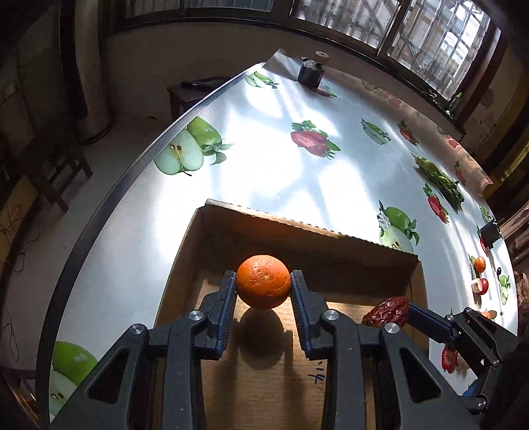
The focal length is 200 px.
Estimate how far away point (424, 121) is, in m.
0.40
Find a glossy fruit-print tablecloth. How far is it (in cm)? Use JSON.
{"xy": [271, 171], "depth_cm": 21.6}
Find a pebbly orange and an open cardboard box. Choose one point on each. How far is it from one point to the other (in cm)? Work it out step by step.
Pebbly orange: at (263, 280), depth ≈ 10.5 cm
Open cardboard box: at (330, 250), depth ≈ 15.8 cm
Gap in the image plane ≈ 5.5 cm
Depth gap = 15.8 - 10.5 = 5.3 cm
Straight-line distance = √(gap in the image plane² + depth gap²) = √(5.5² + 5.3²) = 7.6 cm
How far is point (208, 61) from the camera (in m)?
0.90
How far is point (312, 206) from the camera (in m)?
0.20
